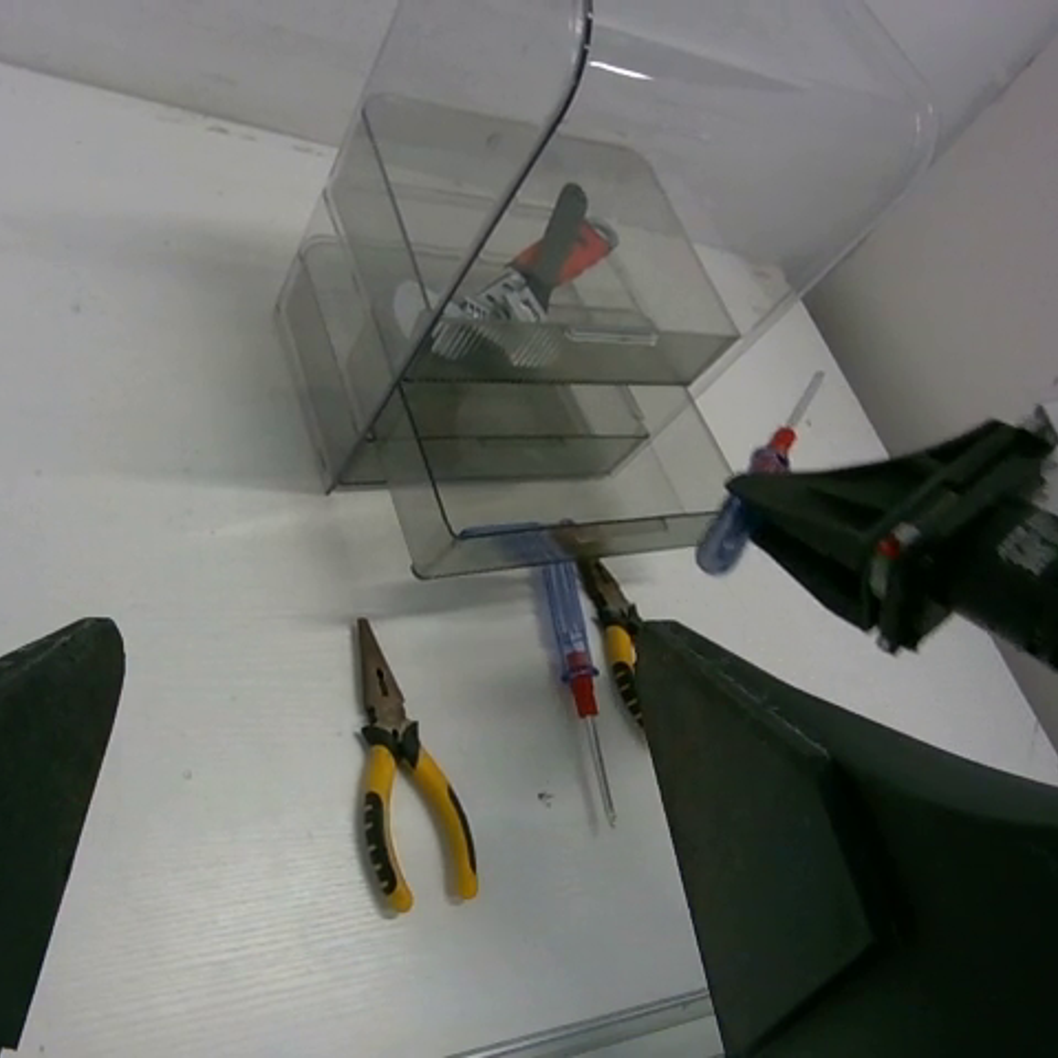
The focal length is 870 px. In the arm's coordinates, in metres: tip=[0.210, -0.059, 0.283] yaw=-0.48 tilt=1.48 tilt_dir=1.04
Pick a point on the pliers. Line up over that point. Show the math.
Pliers: at (393, 737)
Where the gripper would land: (127, 920)
Offset right in the picture ≈ 0.122 m
Offset up in the picture ≈ 0.099 m
Picture right, in the arm's axes = (cos(yaw), sin(yaw)) = (cos(-0.48), sin(-0.48)) = (0.887, -0.462)
Picture up, in the arm's axes = (-sin(yaw), cos(yaw)) = (0.462, 0.887)
Move = offset right · picture right + offset up · picture up = 0.122 · (0.887, -0.462) + 0.099 · (0.462, 0.887) = (0.154, 0.031) m
Goal = tip + move = (0.210, -0.059) + (0.154, 0.031) = (0.364, -0.028) m
Distance to move = √(0.154² + 0.031²) = 0.157 m
Lined up before the move (within 0.02 m)? 0.157 ≥ 0.02, so no
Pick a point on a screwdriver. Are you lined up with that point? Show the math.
Screwdriver: at (560, 574)
Where the gripper would land: (127, 920)
Offset right in the picture ≈ 0.247 m
Offset up in the picture ≈ 0.234 m
Picture right, in the arm's axes = (cos(yaw), sin(yaw)) = (cos(-0.48), sin(-0.48)) = (0.887, -0.462)
Picture up, in the arm's axes = (-sin(yaw), cos(yaw)) = (0.462, 0.887)
Move = offset right · picture right + offset up · picture up = 0.247 · (0.887, -0.462) + 0.234 · (0.462, 0.887) = (0.327, 0.093) m
Goal = tip + move = (0.210, -0.059) + (0.327, 0.093) = (0.537, 0.034) m
Distance to move = √(0.327² + 0.093²) = 0.340 m
Lined up (within 0.02 m)? 0.340 ≥ 0.02, so no
